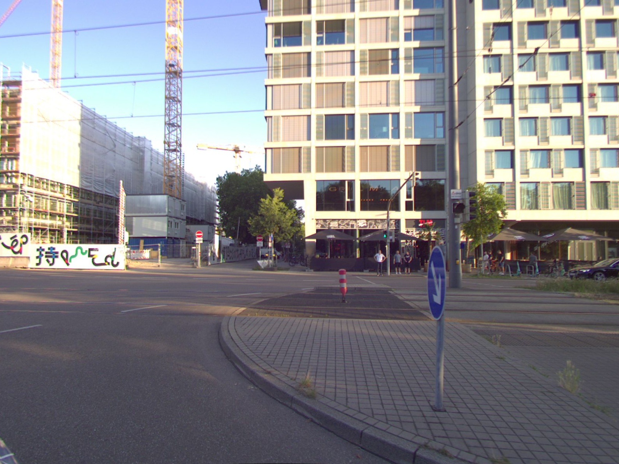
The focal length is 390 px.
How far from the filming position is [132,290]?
13.0 meters

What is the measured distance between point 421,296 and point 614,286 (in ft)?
21.9

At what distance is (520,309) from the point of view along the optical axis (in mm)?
9339

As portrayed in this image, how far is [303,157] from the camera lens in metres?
37.6

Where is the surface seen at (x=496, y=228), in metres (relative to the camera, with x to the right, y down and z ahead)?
(13.11, -0.22, 28.32)

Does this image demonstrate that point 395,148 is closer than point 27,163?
Yes

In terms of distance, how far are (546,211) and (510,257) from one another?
4.85 m

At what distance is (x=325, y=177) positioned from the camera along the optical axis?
37.4 meters

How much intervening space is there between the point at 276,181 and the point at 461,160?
1746cm

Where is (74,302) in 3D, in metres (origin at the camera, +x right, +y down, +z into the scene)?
(-6.35, 1.84, 9.96)

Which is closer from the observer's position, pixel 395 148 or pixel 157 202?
pixel 395 148

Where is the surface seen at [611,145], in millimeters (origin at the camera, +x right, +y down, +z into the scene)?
(25763, -7174, 35098)

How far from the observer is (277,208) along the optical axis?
32.5 meters

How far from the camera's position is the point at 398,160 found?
123ft

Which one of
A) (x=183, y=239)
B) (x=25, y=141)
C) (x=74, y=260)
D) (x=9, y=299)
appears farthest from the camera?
(x=183, y=239)

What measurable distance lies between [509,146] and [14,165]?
52697 mm

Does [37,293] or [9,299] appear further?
[37,293]

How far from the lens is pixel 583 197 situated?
115ft

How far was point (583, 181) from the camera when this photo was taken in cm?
3507

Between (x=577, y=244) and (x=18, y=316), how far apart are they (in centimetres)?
4210

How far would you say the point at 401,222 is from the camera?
3708 centimetres

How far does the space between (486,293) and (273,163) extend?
27.9m

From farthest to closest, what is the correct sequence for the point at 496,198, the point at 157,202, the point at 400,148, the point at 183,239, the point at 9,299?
the point at 183,239 > the point at 157,202 > the point at 400,148 > the point at 496,198 > the point at 9,299
